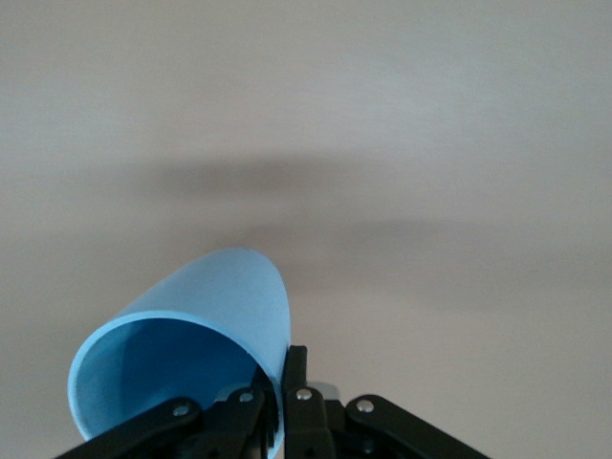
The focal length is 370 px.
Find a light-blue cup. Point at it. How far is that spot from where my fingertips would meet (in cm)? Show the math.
Where the fingertips would meet: pixel (284, 365), depth ≈ 16.4 cm
Light-blue cup: pixel (194, 339), depth ≈ 19.4 cm
Forward = object depth − fingertip depth = 19.4 − 16.4 = 3.0 cm
Right of the fingertips ≈ -4.9 cm
Down from the fingertips ≈ -0.2 cm
Total distance = √(forward² + right² + down²) = √(3.0² + (-4.9)² + (-0.2)²) = 5.7 cm
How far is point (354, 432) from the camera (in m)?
0.11
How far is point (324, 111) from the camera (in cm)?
30.8
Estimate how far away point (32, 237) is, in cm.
35.7
